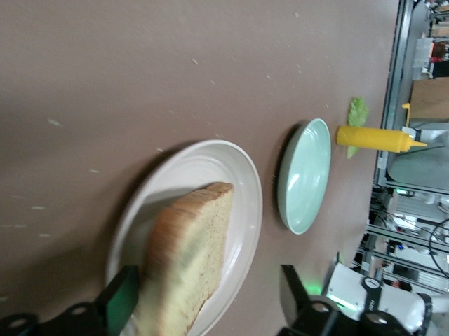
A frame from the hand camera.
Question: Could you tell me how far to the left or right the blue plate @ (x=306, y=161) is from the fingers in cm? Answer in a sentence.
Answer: That's 14.9 centimeters to the right.

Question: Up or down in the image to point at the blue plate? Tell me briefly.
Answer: Up.

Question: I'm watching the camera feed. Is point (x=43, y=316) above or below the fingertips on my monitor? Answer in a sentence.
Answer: Point (x=43, y=316) appears below the fingertips in the image.

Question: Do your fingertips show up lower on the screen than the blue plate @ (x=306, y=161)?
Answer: Yes.

